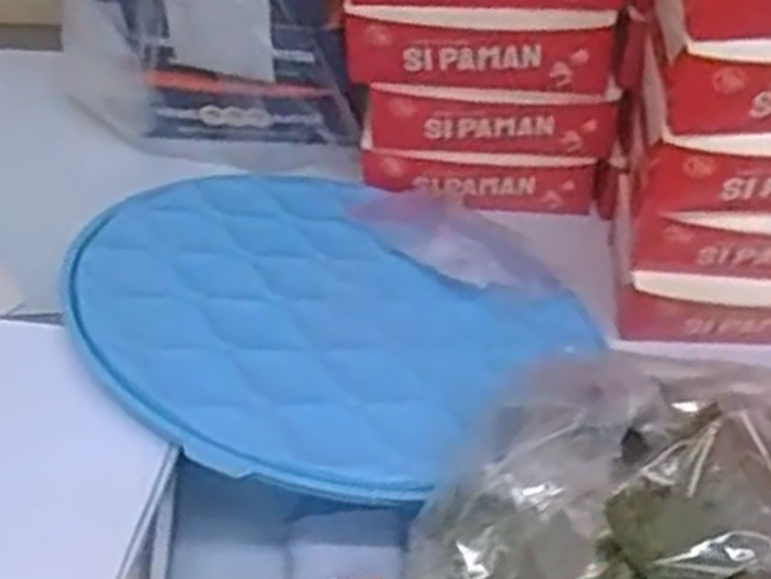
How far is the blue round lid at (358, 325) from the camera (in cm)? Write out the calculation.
Edge pixels: (61, 287), (600, 345)
Physical span ≈ 32.6 cm
Span in pixels = √((600 − 61)² + (345 − 287)²) = 542 px
Focal length ≈ 1030 px
Depth = focal length × physical span ÷ span in pixels = 1030 × 32.6 ÷ 542 = 62.0 cm
